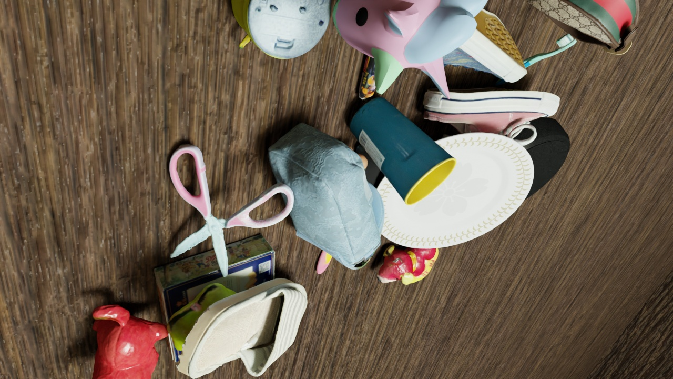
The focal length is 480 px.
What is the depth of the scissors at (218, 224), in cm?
53.1
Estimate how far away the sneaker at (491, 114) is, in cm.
68.6
